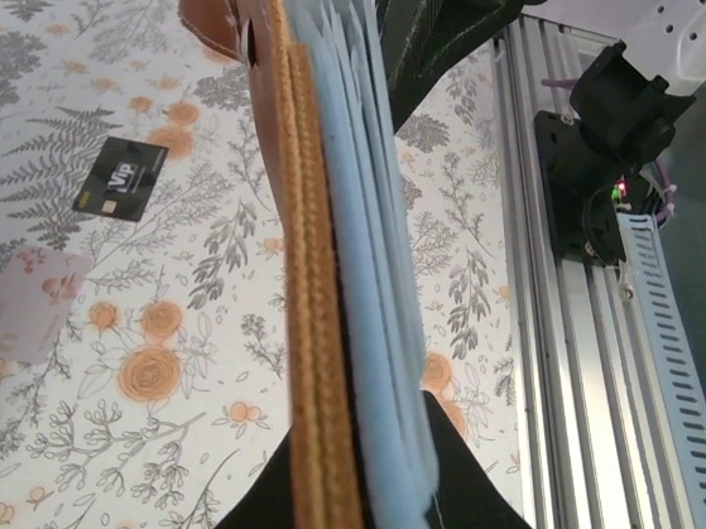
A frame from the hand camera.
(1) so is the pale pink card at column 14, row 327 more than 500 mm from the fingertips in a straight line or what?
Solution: No.
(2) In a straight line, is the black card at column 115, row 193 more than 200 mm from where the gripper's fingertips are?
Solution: Yes.
